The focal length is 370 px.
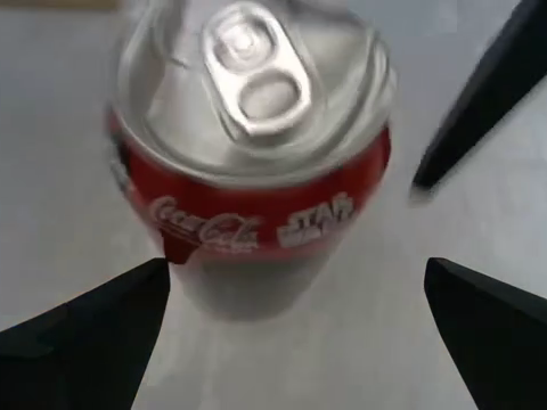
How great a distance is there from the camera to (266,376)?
162 mm

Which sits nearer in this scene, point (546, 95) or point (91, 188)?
point (91, 188)

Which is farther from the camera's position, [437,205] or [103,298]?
[437,205]

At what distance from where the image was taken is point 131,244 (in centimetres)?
18.4

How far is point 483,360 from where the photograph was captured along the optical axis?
0.270ft

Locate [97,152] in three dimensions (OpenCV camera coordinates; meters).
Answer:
(-0.101, -0.030, 0.206)

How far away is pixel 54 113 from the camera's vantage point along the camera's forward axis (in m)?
0.216

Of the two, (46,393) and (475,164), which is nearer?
(46,393)

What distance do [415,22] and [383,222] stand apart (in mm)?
167

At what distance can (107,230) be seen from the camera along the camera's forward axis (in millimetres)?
186

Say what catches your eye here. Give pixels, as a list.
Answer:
- can (251, 148)

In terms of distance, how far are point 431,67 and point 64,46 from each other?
0.811ft

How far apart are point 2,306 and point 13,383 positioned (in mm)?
151

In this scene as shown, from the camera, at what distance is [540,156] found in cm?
22.6

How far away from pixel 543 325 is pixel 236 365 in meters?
0.127

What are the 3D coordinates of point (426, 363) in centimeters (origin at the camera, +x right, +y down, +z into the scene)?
(7.0, 7.3, 17.0)

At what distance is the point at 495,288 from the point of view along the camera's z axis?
0.273ft

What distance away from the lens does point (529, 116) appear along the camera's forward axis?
0.239m
